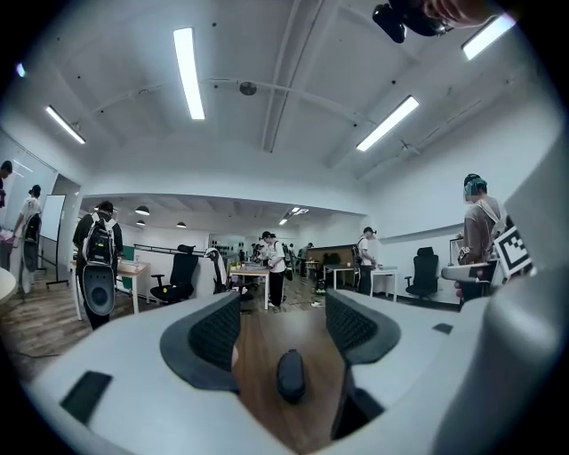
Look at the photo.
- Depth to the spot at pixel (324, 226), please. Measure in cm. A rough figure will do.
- 530 cm
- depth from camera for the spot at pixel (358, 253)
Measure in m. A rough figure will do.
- 2.62 m
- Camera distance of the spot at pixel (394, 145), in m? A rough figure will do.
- 2.07 m
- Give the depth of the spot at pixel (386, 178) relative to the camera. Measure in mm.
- 2808 mm
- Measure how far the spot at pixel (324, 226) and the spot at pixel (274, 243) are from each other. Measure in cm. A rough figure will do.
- 301 cm
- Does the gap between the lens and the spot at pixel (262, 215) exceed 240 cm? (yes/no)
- yes
